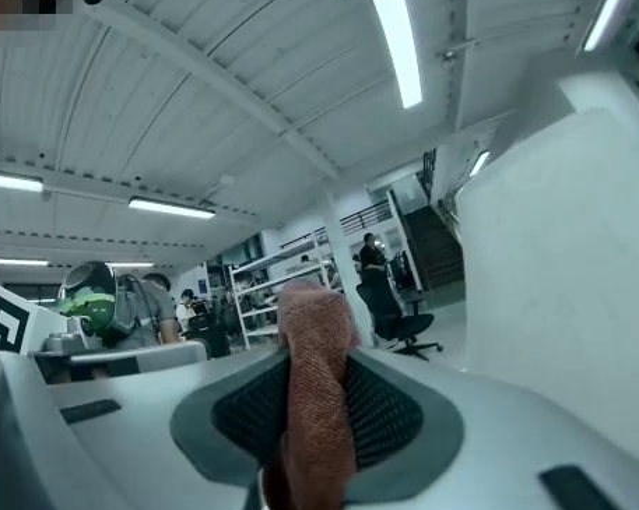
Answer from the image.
Prompt: Say the depth of the spot at pixel [129, 199].
Response: 2.06 metres.

Prompt: is the spot at pixel [341, 51] behind the spot at pixel [216, 176] depth-wise
Response: No.

Prompt: Length of the straight line joining the spot at pixel [129, 199] and the spot at pixel [322, 101]?
Response: Estimated: 2.60 metres.

Prompt: Let me know the depth of the spot at pixel [210, 97].
Response: It's roughly 1.46 metres from the lens.

Prompt: Could you check which is nearer to the camera, the spot at pixel [346, 154] or the spot at pixel [190, 334]?
Response: That's the spot at pixel [190, 334].

Prompt: distance from camera to the spot at pixel [322, 101]?
Response: Depth: 1.89 metres.

